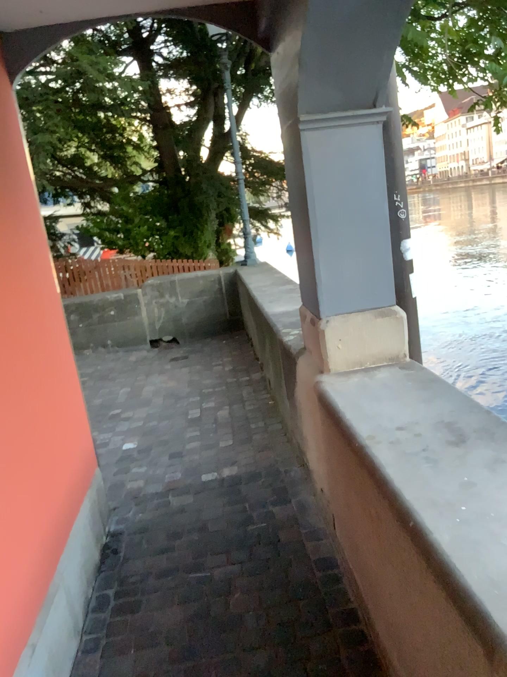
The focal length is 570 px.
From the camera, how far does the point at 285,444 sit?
10.8 feet

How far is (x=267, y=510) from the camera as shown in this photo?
102 inches

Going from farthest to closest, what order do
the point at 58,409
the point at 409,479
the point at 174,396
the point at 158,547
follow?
1. the point at 174,396
2. the point at 158,547
3. the point at 58,409
4. the point at 409,479

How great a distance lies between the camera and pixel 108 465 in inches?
128

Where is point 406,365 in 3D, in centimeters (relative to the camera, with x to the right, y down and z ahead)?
(60, 13, 220)

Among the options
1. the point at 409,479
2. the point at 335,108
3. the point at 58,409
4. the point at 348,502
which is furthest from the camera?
the point at 58,409

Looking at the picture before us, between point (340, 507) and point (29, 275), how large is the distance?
54.8 inches

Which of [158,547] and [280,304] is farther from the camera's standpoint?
[280,304]

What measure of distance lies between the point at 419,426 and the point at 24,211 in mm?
1616

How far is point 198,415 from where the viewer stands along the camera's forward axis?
4.03m

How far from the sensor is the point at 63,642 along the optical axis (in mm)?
1895

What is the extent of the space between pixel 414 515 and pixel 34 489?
123 centimetres

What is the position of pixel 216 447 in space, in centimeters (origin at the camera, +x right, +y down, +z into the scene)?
(-22, 70, 341)

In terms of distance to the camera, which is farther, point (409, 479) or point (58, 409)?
point (58, 409)

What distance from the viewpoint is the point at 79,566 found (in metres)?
2.16

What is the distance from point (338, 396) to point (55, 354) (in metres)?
1.24

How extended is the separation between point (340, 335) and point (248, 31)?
1279 millimetres

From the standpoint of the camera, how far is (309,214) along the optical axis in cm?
214

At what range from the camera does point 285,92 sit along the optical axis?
1.99 meters

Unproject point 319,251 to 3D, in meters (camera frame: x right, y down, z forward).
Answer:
(0.25, -0.30, 2.14)

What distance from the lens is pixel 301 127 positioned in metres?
2.00

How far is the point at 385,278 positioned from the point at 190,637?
1.45 metres
